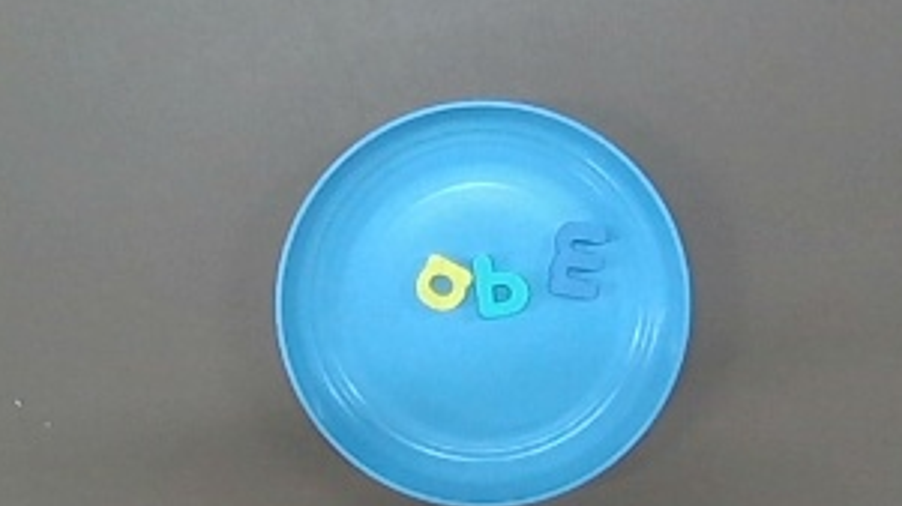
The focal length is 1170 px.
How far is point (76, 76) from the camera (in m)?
0.562
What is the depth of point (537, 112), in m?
0.538
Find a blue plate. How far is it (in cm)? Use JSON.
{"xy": [373, 396], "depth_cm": 57.1}
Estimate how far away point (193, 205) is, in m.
0.571
